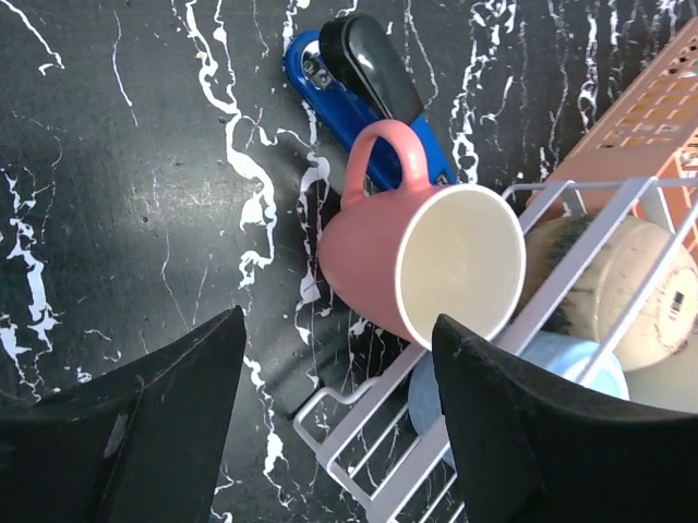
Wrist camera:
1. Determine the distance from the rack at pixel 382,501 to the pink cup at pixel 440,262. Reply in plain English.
Best guess: 124 mm.
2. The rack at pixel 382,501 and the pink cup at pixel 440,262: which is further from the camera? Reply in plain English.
Farther: the pink cup
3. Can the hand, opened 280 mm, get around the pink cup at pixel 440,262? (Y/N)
Y
